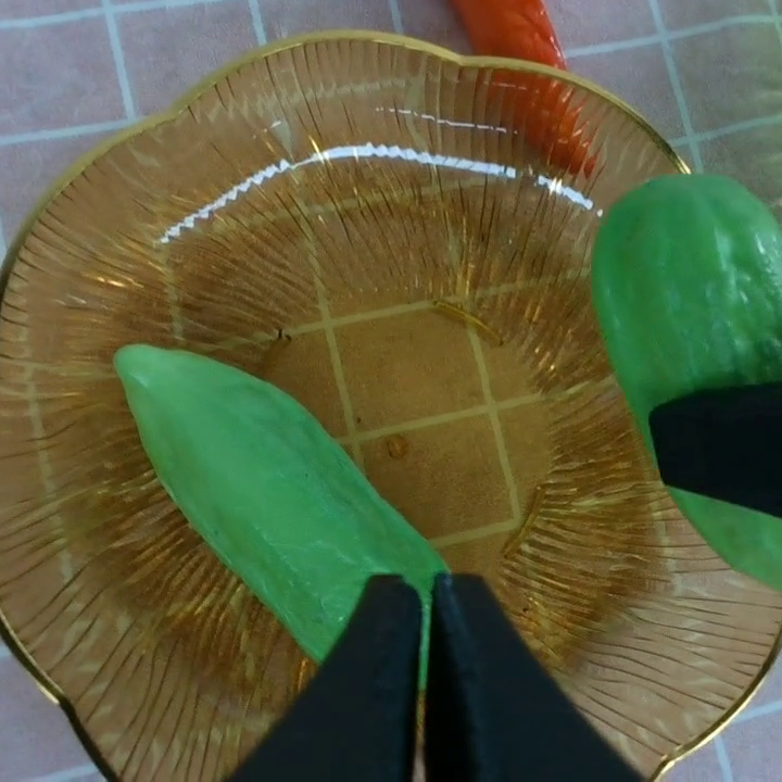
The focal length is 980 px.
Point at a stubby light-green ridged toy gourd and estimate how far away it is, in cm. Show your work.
Pixel: (276, 497)
Edges: (222, 560), (343, 451)
Span in pixels = sqrt((343 - 222)^2 + (560 - 451)^2) = 163 px
Real span: about 4.6 cm
Distance = focal length * real span / span in pixels = 980 * 4.6 / 163 = 27.7 cm
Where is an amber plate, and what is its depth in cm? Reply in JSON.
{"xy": [325, 229], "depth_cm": 31.3}
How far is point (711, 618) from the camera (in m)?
0.310
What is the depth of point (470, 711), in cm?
8.5
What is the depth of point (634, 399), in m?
0.241
